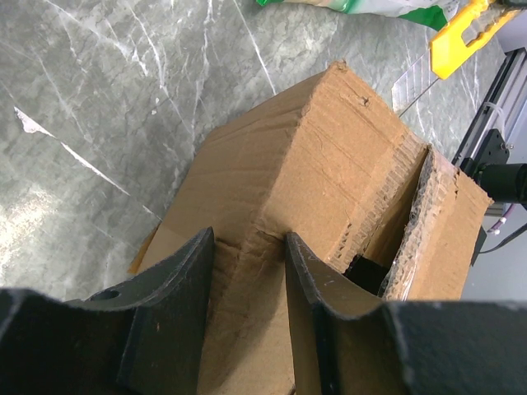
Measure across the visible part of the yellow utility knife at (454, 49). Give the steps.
True size ~ 2.0 cm
Edges: (439, 32), (465, 61)
Size in pixels = sqrt((465 - 439)**2 + (61 - 32)**2) = 39 px
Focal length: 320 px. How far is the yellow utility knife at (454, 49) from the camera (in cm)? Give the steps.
Depth = focal length * true size / size in pixels = 320 * 2.0 / 39 = 16.4 cm
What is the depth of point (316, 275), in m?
0.09
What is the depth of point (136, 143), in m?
0.27
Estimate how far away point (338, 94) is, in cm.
15.0
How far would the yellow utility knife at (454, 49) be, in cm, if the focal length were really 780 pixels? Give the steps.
Depth = focal length * true size / size in pixels = 780 * 2.0 / 39 = 40.0 cm
